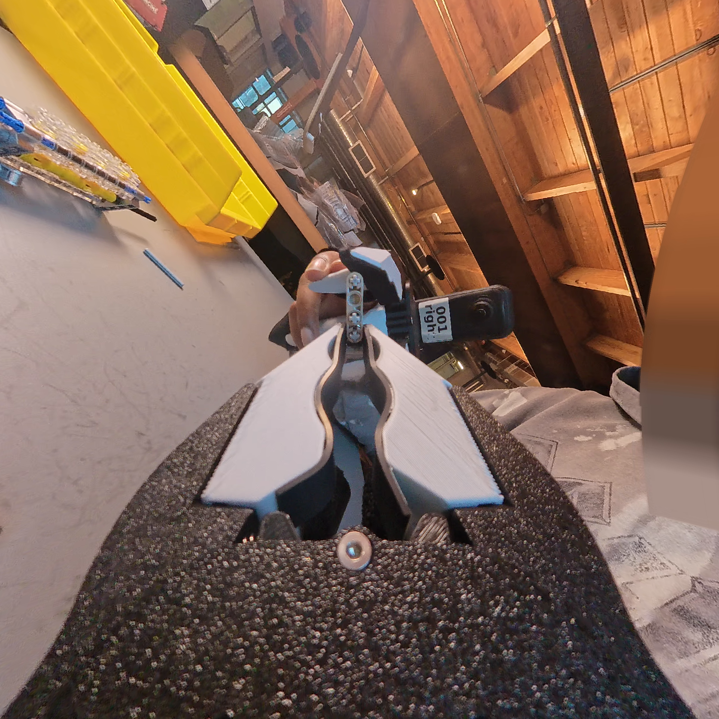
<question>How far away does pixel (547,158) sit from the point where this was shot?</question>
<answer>Roughly 135.1 in.</answer>
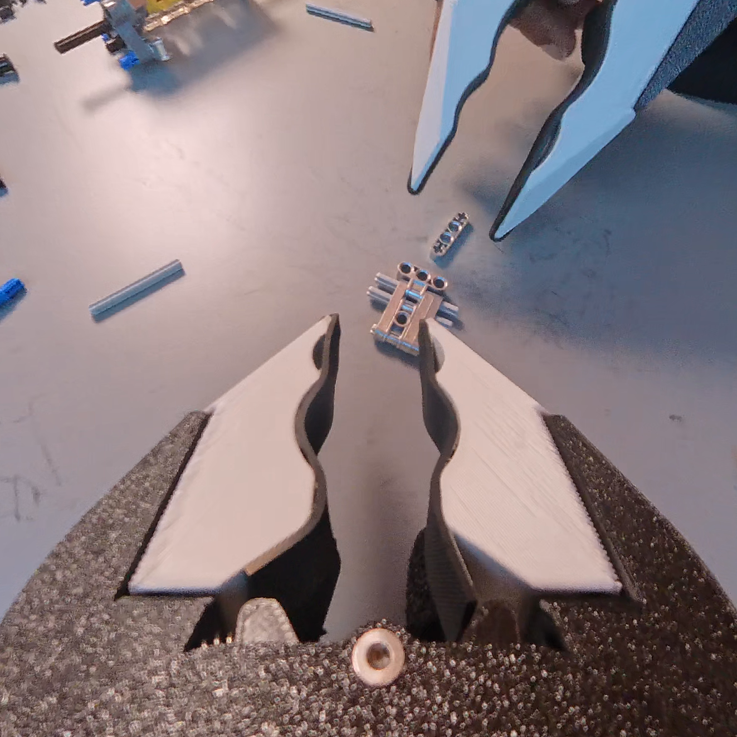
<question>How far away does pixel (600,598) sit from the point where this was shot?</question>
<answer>Roughly 2.4 in.</answer>
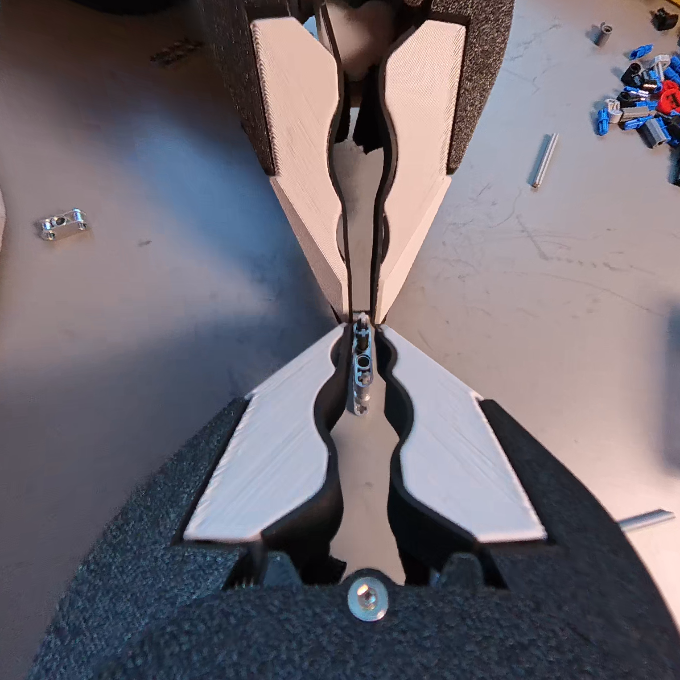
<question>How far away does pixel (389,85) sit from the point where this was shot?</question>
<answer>Roughly 4.8 in.</answer>
